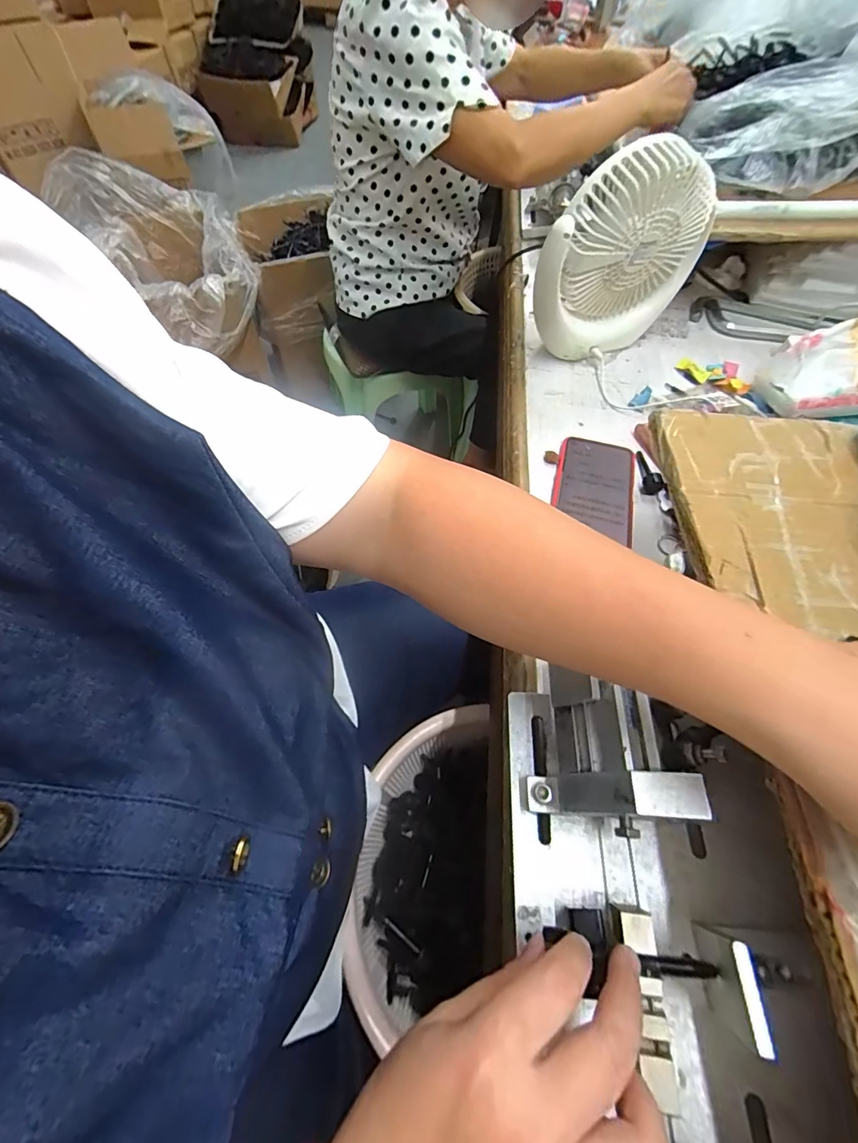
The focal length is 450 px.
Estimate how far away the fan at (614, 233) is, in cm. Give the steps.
Endpoints: (695, 150), (549, 353)
Actual size ≈ 29.1 cm
Size in the image = √((695 - 549)² + (353 - 150)²) = 250 px
Distance from the camera = focal length × actual size / size in the image = 450 × 29.1 / 250 = 52.4 cm
